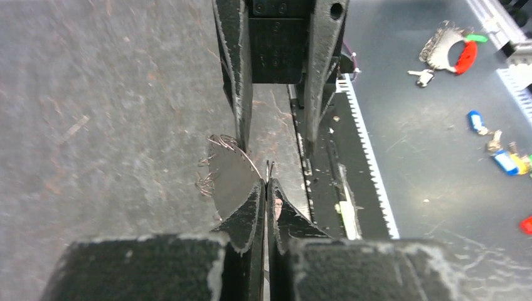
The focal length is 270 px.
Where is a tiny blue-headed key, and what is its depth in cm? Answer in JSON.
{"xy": [477, 125], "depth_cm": 51.3}
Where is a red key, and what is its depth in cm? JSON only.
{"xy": [468, 56], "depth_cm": 59.2}
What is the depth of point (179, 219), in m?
0.411
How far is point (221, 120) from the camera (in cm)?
49.5
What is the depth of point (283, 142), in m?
0.482
